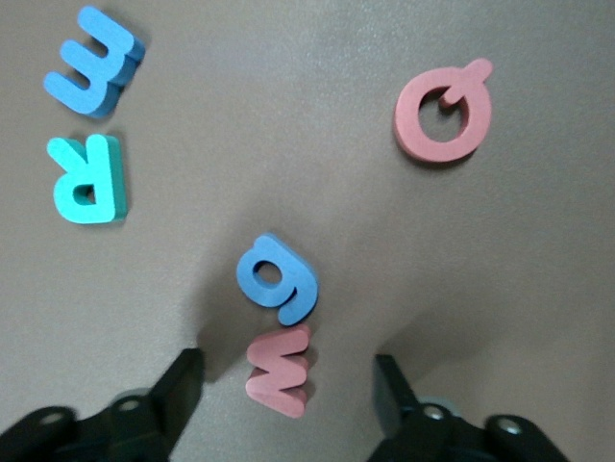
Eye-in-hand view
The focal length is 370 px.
(1) What's the move from fingertips to the blue foam g-like letter at (x=295, y=293), per gripper axis, in inches? Format: JSON Positive means right and up and forward.
Solution: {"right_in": 0.2, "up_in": 1.6, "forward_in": -0.6}
